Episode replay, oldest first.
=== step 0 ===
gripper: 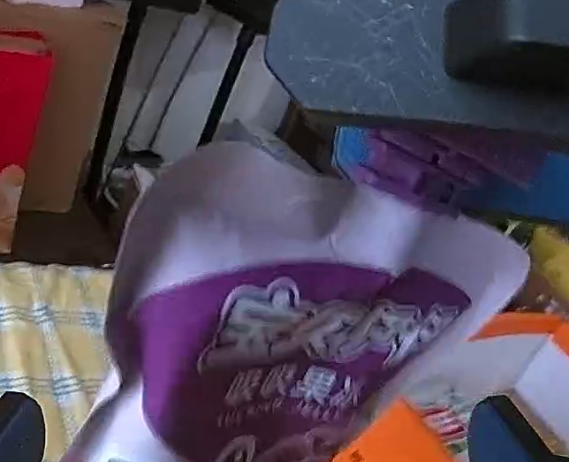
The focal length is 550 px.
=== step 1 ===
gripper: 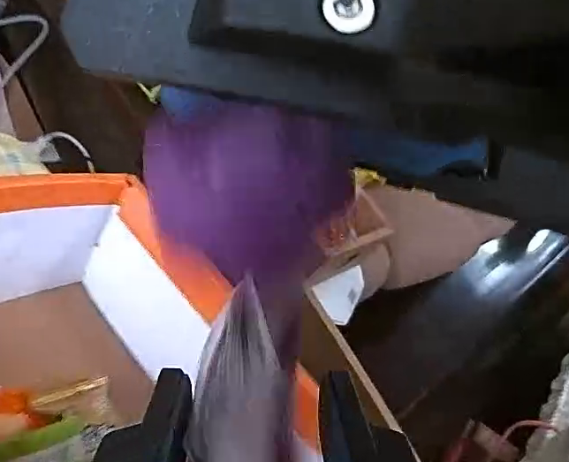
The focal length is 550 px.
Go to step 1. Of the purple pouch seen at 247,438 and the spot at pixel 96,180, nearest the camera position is the purple pouch seen at 247,438.
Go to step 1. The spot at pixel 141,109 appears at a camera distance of 525 mm.
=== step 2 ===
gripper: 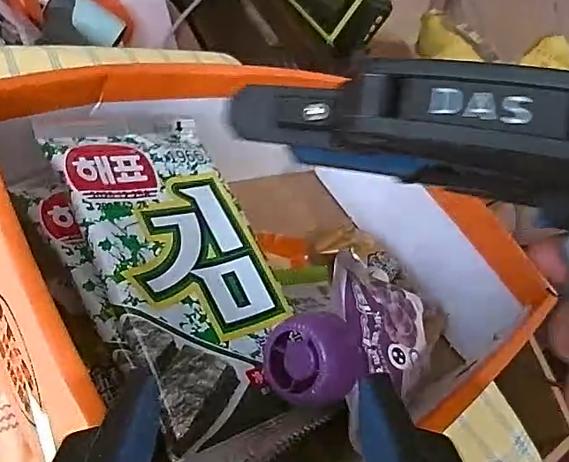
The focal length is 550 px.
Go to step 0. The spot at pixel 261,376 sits 82 mm from the camera.
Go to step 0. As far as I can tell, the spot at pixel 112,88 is 828 mm from the camera.
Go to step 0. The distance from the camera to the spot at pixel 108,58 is 595 mm.
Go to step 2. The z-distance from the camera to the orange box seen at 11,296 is 135 mm.
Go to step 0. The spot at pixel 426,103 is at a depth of 52 mm.
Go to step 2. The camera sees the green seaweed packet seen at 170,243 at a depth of 198 mm.
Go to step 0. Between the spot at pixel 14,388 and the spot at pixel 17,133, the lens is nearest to the spot at pixel 14,388.
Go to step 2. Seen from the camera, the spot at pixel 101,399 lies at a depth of 119 mm.
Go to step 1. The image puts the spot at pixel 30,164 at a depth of 334 mm.
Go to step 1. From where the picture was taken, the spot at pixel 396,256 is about 1134 mm away.
